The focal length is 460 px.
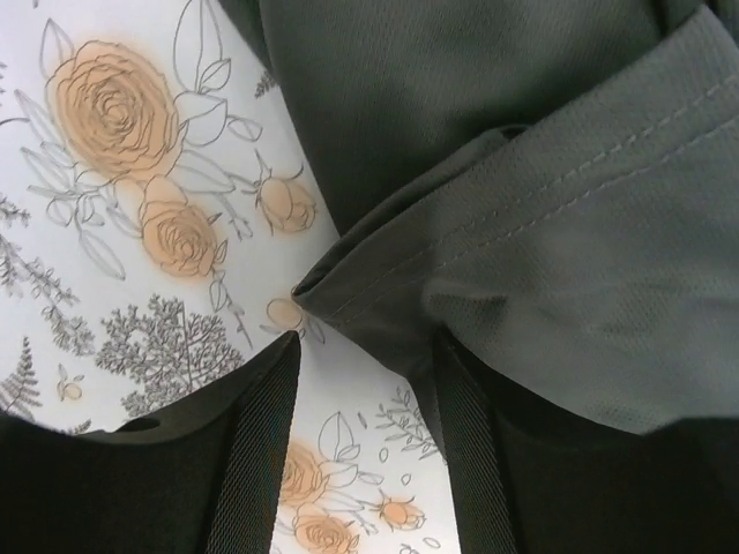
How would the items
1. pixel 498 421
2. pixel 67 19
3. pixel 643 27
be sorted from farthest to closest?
pixel 67 19 → pixel 643 27 → pixel 498 421

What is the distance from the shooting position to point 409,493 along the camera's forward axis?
0.616ft

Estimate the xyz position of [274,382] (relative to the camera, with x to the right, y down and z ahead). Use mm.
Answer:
(-23, 24, 107)

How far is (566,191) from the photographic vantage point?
4.14 inches

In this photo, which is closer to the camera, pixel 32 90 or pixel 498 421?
pixel 498 421

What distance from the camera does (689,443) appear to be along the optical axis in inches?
1.33

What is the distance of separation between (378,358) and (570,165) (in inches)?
3.44

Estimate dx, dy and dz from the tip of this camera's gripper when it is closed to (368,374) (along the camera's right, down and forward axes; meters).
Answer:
(0.001, 0.014, 0.015)

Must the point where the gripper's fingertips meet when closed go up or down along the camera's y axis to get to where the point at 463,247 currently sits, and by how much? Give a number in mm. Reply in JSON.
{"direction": "up", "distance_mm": 28}

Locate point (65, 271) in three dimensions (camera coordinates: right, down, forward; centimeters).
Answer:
(-10.9, -0.4, 16.0)

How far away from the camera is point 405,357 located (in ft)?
0.507

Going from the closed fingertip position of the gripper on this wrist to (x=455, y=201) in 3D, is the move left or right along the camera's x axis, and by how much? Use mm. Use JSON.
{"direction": "right", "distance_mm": 23}

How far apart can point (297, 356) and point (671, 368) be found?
0.116 meters

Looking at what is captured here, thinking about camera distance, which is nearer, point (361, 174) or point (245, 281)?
point (361, 174)

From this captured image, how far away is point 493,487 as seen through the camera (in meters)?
0.075

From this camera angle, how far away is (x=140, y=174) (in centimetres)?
14.2

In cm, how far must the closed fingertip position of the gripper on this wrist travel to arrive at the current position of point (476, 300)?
3.9

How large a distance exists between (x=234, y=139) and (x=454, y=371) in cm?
9.1

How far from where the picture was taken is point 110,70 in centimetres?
12.9

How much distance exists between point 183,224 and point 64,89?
51 mm

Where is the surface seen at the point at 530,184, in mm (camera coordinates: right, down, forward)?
(37, -23, 105)

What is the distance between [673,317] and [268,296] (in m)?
0.125

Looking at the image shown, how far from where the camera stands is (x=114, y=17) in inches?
4.85

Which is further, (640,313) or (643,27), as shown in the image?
(640,313)

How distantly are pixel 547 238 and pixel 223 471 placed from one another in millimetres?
89

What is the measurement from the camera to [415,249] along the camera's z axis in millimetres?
121

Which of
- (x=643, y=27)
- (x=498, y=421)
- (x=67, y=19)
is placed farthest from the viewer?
(x=67, y=19)
